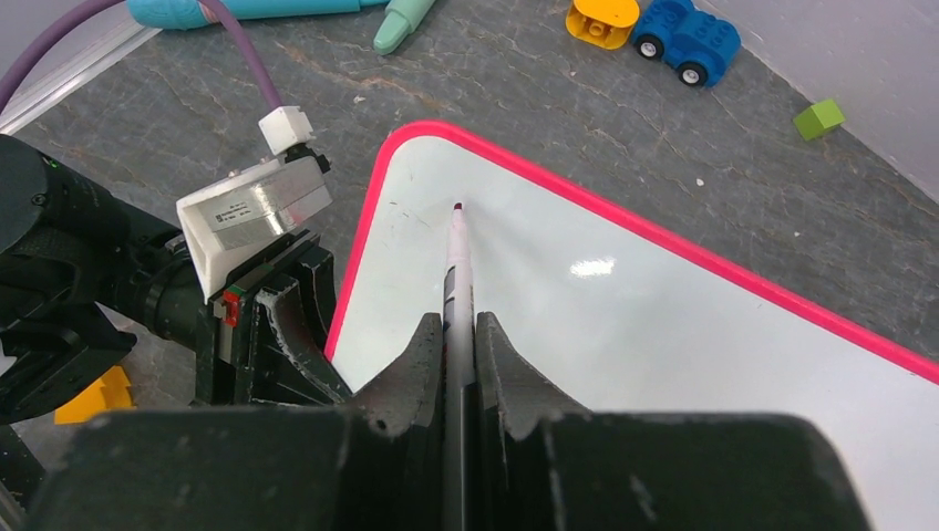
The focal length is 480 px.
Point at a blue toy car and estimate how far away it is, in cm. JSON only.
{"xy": [679, 35], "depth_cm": 43.9}
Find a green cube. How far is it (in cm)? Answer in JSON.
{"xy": [819, 118], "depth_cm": 43.4}
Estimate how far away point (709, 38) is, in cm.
43.5
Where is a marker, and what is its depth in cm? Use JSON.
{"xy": [457, 281], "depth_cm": 15.0}
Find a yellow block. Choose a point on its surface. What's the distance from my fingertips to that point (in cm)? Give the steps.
Where the fingertips would meet: at (463, 322), depth ~ 14.9 cm
Yellow block: at (591, 30), depth ~ 45.8 cm
Forward = object depth - fingertip depth = 45.8 - 14.9 = 30.9 cm
Right of the fingertips ~ 12.1 cm
Down from the fingertips ~ -24.6 cm
Total distance = sqrt(forward**2 + right**2 + down**2) = sqrt(30.9**2 + 12.1**2 + (-24.6)**2) = 41.3 cm
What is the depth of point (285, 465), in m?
0.032
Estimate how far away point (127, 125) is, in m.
0.427
